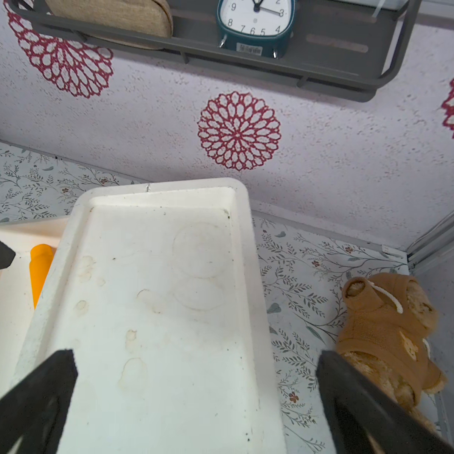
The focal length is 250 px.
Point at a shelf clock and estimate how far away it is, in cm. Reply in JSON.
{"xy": [254, 23], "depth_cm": 28.3}
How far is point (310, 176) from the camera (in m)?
0.54
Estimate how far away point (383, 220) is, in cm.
56.4
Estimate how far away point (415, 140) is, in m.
0.42
